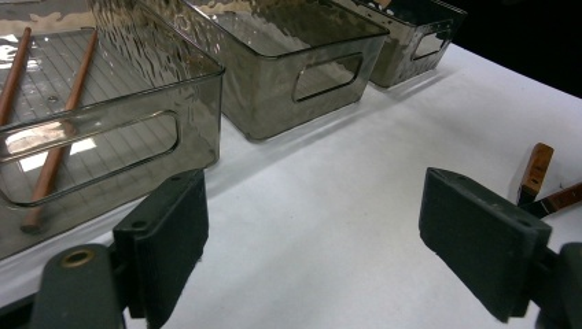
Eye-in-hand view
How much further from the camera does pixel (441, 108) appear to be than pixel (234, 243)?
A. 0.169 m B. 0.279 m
A

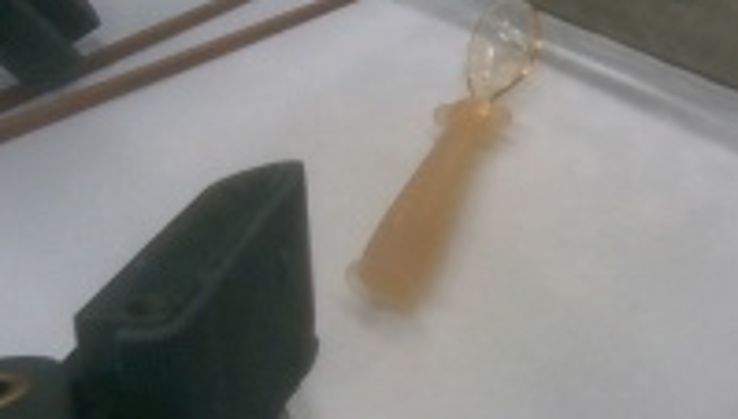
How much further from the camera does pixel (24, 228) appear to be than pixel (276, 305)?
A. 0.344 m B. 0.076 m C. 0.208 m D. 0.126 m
C

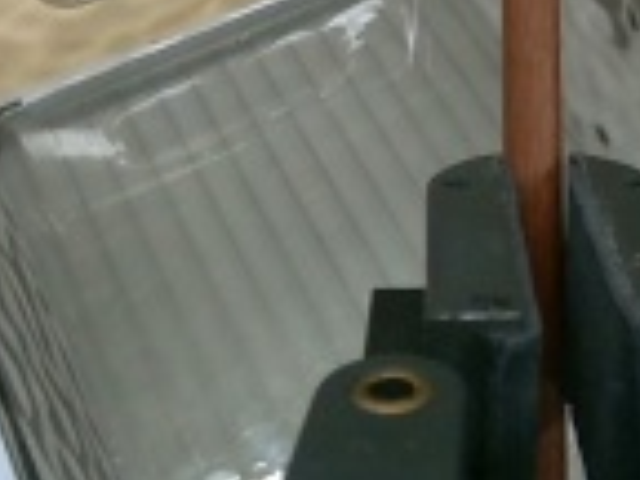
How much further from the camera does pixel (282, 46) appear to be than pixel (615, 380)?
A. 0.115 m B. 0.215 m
B

